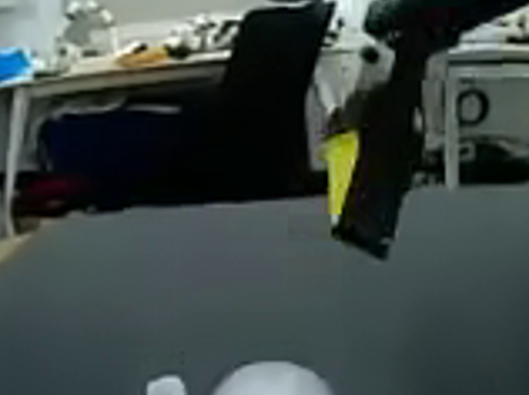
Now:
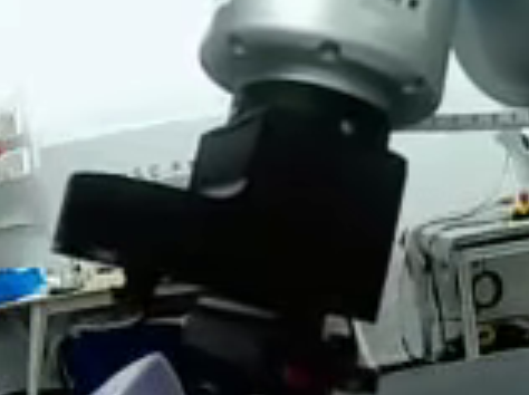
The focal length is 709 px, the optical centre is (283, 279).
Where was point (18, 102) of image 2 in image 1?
out of view
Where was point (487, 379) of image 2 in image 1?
[459, 213]
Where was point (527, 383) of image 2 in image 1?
[497, 223]
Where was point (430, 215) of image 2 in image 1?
hidden
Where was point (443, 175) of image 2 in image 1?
out of view
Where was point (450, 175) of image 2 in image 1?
out of view
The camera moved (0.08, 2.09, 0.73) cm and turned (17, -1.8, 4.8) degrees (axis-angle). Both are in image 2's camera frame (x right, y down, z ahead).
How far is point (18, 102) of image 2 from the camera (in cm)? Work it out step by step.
In image 1: out of view, so can't triangulate
Depth by eye ≈ 307.8 cm
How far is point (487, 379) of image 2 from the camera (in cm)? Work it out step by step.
In image 1: (459, 213)
Lens distortion: too large to triangulate
Depth by eye ≈ 57.3 cm
